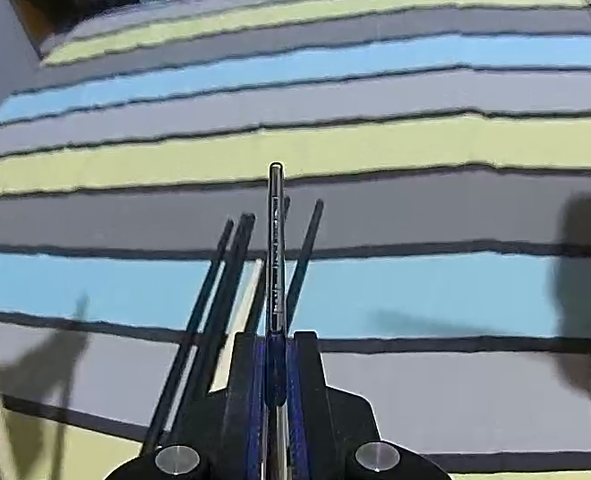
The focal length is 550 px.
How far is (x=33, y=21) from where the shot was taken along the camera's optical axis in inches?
51.21

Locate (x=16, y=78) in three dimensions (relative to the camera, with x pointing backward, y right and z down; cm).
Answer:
(-130.3, -75.0, -43.0)

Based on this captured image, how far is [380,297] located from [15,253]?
0.236 m

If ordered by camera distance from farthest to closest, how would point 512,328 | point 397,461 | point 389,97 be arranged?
point 389,97
point 512,328
point 397,461

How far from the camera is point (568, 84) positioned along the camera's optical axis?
0.315 metres

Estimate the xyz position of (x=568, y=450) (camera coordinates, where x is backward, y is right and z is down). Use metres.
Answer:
(-0.178, 0.103, 0.080)

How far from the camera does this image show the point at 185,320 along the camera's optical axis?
0.264 m

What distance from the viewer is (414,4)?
1.408 ft

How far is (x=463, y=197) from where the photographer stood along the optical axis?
273mm

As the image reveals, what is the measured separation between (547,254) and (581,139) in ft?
0.295

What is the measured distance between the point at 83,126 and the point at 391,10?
273mm

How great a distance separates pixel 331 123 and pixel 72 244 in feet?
0.586

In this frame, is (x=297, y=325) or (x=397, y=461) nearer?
(x=397, y=461)

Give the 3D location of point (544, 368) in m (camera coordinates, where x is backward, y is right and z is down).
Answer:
(-0.203, 0.101, 0.053)

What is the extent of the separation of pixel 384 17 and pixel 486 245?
0.256 m

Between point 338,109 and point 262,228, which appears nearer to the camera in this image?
point 262,228

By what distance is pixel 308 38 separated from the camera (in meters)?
0.425

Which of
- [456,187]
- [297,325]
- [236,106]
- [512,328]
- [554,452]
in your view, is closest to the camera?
[554,452]

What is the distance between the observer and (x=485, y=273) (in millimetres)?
241

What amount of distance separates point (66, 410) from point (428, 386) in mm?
167

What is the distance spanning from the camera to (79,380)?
252mm

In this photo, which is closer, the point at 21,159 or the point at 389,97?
the point at 389,97

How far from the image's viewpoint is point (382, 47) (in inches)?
15.36
